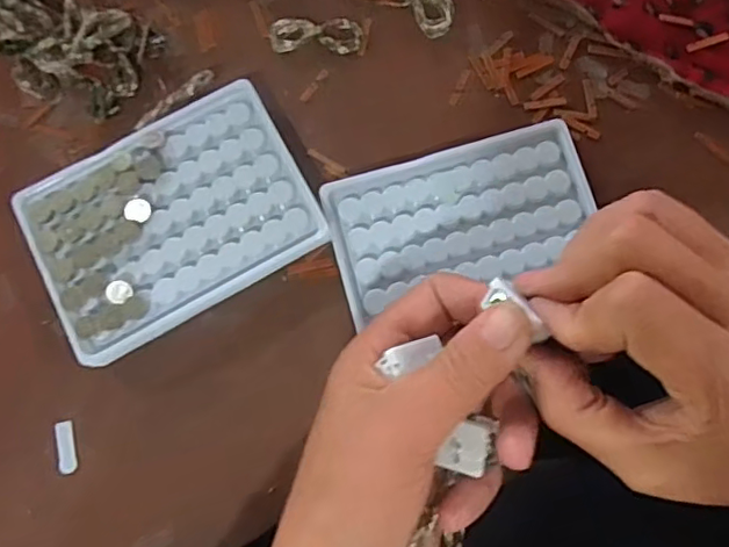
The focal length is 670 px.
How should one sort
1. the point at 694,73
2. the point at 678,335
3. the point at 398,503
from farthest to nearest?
1. the point at 694,73
2. the point at 398,503
3. the point at 678,335

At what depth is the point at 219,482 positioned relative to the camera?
33.8cm

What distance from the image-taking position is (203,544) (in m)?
0.333

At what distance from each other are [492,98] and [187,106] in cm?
16.0

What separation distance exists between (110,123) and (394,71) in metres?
0.153

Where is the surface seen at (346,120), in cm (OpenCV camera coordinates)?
(-0.9, -8.2, 35.1)

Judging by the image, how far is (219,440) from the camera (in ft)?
1.115

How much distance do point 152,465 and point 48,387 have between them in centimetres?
6.3

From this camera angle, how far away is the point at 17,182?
356 mm

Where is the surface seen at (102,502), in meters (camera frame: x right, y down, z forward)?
(-0.122, 0.106, 0.337)

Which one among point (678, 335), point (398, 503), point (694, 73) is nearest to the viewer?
point (678, 335)

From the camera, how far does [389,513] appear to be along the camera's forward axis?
23.4 centimetres

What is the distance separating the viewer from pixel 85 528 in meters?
0.335

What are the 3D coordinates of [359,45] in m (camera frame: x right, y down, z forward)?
(-0.003, -0.124, 0.352)

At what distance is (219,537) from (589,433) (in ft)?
0.621

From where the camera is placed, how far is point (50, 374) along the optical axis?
341 millimetres

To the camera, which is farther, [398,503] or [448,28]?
[448,28]

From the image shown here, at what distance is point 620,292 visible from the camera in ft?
0.648

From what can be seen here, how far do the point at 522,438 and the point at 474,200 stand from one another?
0.133 m

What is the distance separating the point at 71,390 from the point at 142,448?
44mm

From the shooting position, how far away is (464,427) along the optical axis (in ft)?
0.826

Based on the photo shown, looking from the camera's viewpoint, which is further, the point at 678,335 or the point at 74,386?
the point at 74,386

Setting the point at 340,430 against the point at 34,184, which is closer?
the point at 340,430
